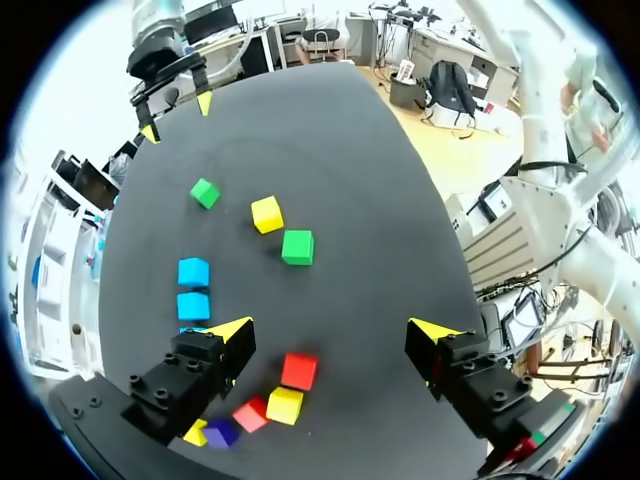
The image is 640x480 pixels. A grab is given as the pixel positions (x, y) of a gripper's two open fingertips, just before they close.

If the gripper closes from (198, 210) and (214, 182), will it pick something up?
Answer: Yes

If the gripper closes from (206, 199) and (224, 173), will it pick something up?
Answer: No

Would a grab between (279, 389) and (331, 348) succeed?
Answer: No

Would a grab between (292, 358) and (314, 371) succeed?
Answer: No

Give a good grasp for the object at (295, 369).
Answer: [[279, 361], [326, 374]]

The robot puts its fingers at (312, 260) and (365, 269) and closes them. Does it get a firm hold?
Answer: No

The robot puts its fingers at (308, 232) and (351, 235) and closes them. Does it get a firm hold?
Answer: No

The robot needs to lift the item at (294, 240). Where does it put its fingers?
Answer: [[279, 251], [322, 251]]

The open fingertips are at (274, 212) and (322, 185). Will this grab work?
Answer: No

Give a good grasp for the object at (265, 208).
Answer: [[251, 225], [290, 212]]

